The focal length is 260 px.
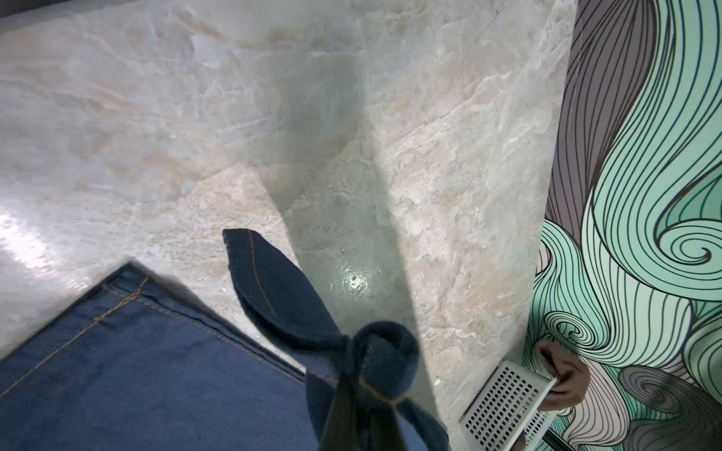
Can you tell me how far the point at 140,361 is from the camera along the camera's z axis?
0.177 meters

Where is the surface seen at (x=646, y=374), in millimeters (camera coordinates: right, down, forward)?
(554, 270, 498)

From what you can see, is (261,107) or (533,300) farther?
(533,300)

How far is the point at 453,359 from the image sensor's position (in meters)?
0.469

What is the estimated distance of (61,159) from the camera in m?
0.129

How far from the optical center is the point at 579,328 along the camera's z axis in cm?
56.4

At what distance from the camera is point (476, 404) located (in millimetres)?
595

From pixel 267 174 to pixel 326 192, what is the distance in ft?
0.163

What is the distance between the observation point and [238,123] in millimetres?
166

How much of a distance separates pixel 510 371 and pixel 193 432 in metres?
0.633

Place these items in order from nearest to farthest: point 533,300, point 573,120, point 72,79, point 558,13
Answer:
point 72,79 < point 558,13 < point 573,120 < point 533,300

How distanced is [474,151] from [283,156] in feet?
0.740

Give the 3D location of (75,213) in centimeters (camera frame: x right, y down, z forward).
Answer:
(-15.3, -0.6, 13.8)

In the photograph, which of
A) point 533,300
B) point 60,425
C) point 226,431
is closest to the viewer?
point 60,425

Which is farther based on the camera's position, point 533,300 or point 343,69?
point 533,300

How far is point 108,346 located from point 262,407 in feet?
0.480

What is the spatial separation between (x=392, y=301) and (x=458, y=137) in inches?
7.52

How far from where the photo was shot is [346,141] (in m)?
0.212

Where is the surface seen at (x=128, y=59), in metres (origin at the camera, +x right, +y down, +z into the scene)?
(-0.117, -0.078, 0.131)

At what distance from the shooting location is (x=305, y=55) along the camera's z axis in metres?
0.175

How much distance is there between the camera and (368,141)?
0.731 feet

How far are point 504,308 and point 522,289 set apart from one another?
63 mm

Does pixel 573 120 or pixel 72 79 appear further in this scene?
pixel 573 120
